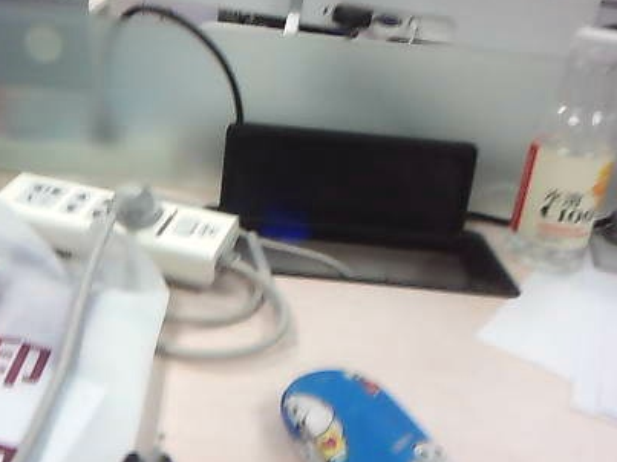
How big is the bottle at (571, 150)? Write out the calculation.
Actual span ≈ 20.2 cm
Endpoints: (543, 266), (602, 29)
Span in pixels = √((602 − 543)² + (266 − 29)²) = 244 px
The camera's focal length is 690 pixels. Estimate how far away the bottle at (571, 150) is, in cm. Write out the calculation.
Depth = focal length × actual span ÷ span in pixels = 690 × 20.2 ÷ 244 = 57.1 cm
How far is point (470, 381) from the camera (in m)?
0.46
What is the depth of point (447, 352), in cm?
48.6
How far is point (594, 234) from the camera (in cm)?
66.9
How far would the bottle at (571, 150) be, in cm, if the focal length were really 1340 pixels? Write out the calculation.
Depth = focal length × actual span ÷ span in pixels = 1340 × 20.2 ÷ 244 = 110.9 cm
